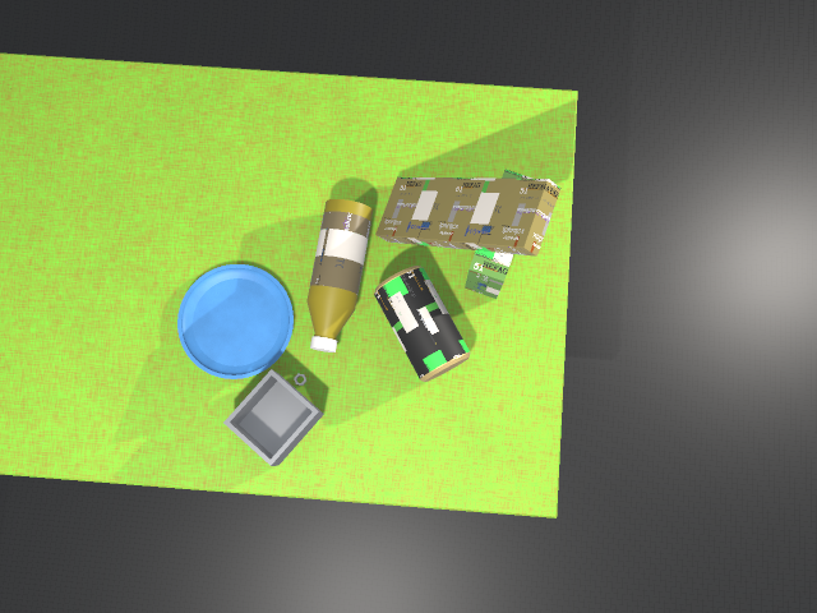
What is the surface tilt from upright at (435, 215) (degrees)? 44
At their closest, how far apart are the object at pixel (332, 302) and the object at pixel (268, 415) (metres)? 0.047
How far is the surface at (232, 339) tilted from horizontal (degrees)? 0
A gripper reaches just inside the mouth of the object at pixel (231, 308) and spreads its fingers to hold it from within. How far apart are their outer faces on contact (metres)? 0.129
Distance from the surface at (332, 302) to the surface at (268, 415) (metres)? 0.158
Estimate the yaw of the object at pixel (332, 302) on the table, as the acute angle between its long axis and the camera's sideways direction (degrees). 80
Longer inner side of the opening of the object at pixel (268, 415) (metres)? 0.070
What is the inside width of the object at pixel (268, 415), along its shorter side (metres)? 0.062
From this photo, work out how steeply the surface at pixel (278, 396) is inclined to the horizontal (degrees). 0
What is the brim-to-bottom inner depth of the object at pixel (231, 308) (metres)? 0.008
